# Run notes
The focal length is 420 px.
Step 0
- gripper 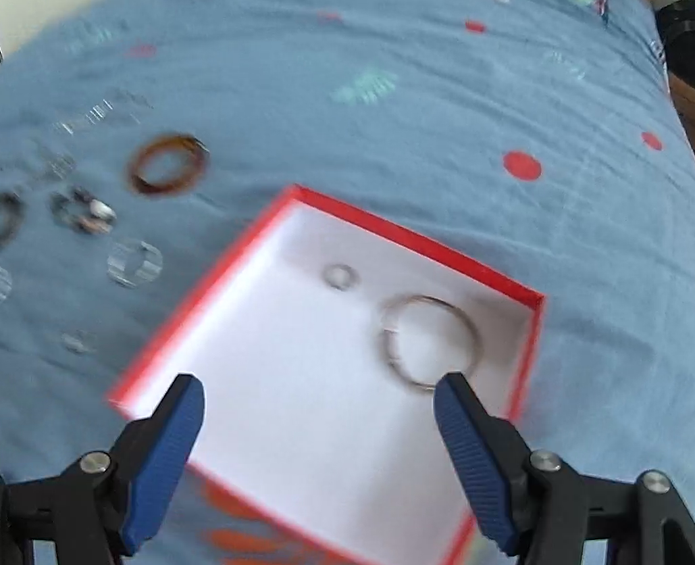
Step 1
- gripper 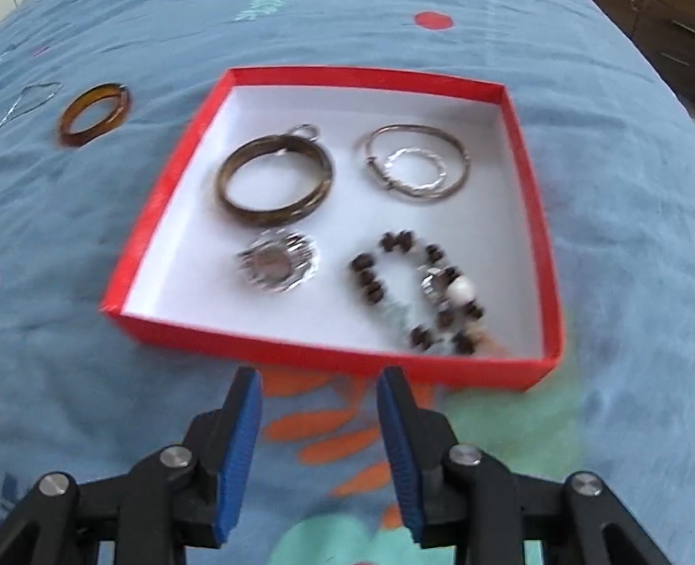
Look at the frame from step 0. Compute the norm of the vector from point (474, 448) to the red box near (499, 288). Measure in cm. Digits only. 21.4
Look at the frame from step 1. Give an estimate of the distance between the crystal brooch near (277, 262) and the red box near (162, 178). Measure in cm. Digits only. 8.1
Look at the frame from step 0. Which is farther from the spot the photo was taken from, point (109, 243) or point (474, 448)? point (109, 243)
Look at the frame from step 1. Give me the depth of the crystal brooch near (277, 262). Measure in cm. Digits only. 21.7
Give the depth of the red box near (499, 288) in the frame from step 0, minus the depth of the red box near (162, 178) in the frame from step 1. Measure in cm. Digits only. 7.1
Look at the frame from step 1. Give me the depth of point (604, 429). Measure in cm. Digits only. 16.6
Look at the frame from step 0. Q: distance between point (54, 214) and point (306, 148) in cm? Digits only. 26.1
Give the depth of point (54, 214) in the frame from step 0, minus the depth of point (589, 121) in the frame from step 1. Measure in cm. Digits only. 5.0
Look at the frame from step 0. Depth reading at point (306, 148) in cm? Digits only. 38.3
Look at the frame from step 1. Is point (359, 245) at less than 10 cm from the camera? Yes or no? no
